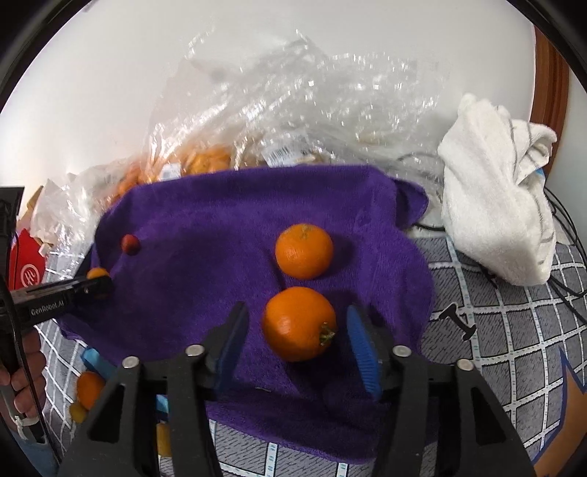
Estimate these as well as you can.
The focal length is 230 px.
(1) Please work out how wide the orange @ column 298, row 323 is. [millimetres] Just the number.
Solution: 38
